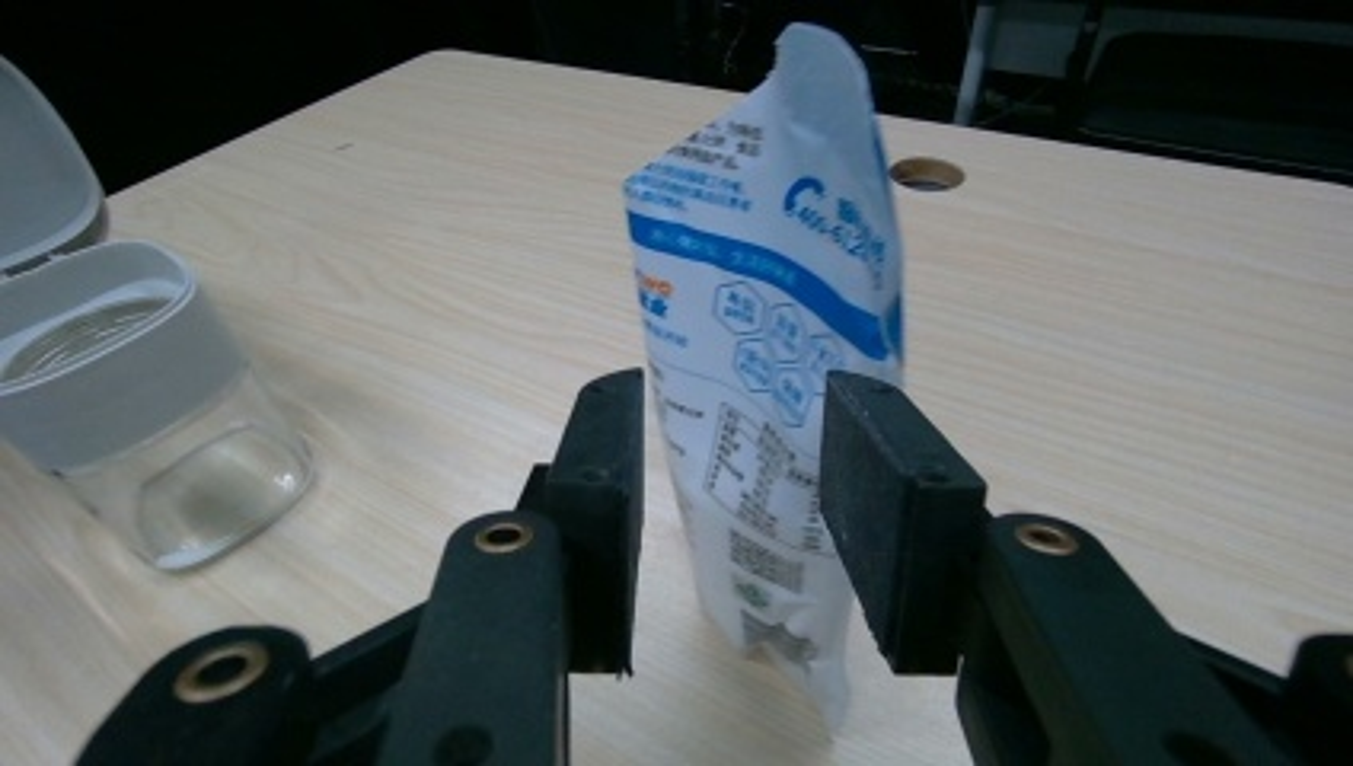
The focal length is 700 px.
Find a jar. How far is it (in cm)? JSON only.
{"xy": [145, 416], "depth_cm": 23.0}
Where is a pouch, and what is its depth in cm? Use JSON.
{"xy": [767, 253], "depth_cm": 13.8}
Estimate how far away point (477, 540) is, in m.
0.069
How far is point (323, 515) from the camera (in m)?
0.291
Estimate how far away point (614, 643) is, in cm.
7.9
